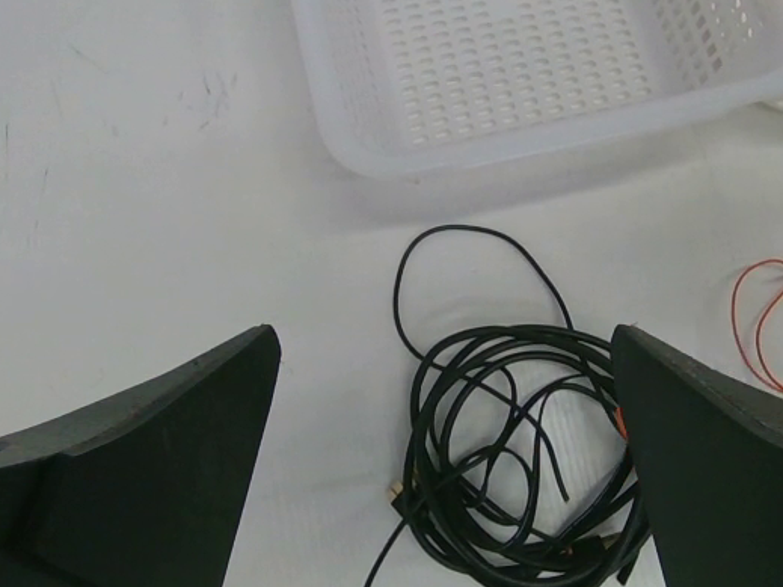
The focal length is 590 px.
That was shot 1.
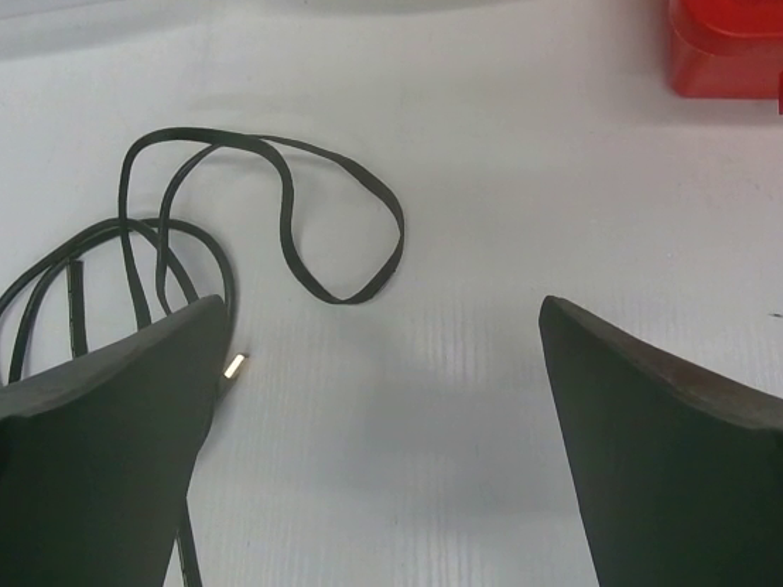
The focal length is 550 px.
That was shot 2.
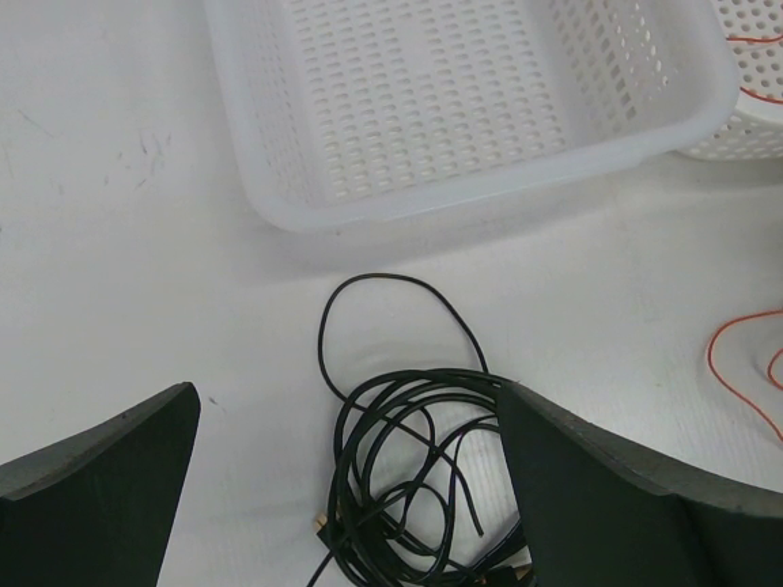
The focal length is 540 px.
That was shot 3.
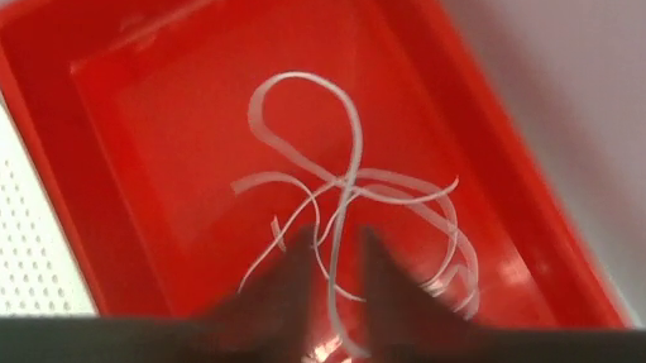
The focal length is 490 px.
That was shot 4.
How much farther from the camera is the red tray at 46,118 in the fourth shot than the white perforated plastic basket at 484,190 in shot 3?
0.08m
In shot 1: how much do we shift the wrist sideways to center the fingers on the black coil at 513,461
Right: 0.04m
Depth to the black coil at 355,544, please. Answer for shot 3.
0.31m
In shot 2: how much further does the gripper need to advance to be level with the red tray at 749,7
0.10m
